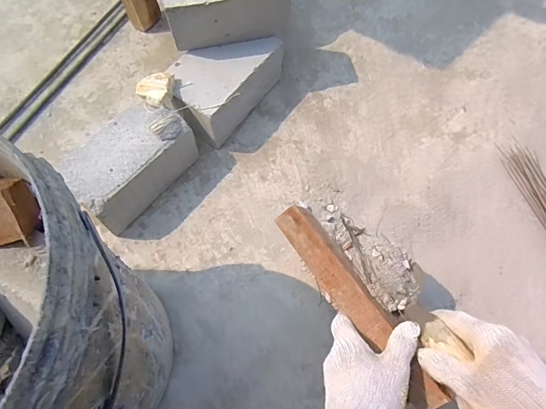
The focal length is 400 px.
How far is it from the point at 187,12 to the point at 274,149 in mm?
262

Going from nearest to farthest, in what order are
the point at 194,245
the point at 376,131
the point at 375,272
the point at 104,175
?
the point at 375,272, the point at 104,175, the point at 194,245, the point at 376,131

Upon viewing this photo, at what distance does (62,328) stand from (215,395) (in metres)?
0.37

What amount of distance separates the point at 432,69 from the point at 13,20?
0.88 m

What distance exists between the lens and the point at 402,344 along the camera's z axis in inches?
15.99

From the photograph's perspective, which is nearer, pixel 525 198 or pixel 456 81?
pixel 525 198

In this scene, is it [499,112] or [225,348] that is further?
[499,112]

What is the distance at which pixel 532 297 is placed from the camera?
1.988 feet

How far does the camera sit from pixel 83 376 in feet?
1.00

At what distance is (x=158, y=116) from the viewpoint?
1.986 feet

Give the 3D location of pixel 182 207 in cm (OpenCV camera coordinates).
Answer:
(-15.3, 0.4, 68.1)

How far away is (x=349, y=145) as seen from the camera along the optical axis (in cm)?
72.4

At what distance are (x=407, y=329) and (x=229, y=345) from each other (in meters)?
0.27

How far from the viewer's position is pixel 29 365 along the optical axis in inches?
8.99

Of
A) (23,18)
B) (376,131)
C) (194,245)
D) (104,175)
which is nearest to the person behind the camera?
(104,175)

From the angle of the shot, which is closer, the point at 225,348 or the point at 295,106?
the point at 225,348

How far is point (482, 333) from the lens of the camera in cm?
38.8

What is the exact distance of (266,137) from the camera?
734mm

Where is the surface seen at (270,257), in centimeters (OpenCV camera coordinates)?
(-0.4, 8.4, 64.4)

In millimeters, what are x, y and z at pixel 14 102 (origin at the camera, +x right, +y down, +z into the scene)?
(-500, -199, 772)

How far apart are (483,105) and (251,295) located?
1.802 ft

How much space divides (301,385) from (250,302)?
0.13 meters

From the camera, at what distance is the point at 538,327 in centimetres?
59.0
